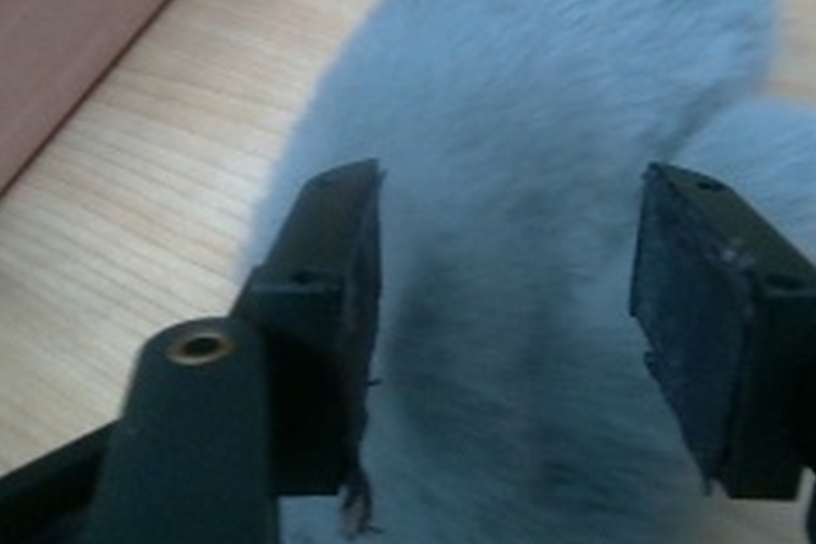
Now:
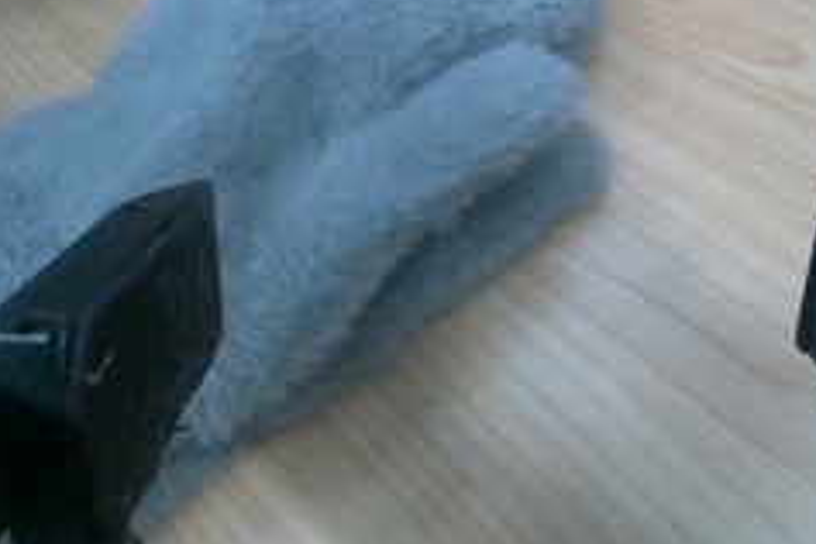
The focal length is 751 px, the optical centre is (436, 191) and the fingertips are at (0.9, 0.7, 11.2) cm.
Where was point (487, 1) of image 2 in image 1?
[688, 61]
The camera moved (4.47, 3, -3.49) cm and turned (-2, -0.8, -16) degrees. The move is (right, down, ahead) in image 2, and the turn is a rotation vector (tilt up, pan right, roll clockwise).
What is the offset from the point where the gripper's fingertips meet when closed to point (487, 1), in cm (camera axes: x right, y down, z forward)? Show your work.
In image 1: (688, 61)
Lens distortion: small
Corrected for the turn = (688, 61) rotated by (2, 0.8, 16) degrees = (731, 110)
Parallax in x = 731 - 487 = 244 px
Pixels from centre = 731 - 436 = 295 px
Depth = (focal length * move right - pixels from centre * move ahead) / parallax = (751 * 4.47 - 295 * (-3.49)) / 244 = (3356.97 - (-1029.55)) / 244 = 4386.52 / 244 = 18.0 cm
Right of the camera = (x - centre x) * depth / focal length = (487 - 436) * 18.0 / 751 = 1.2 cm
Down from the camera = (y - centre y) * depth / focal length = (1 - 191) * 18.0 / 751 = -4.6 cm
From the fingertips = (right, down, depth) - fingertips = (1.2, -4.6, 18.0) - (0.9, 0.7, 11.2) = (0.3, -5.3, 6.8) cm
Between the fingers? no
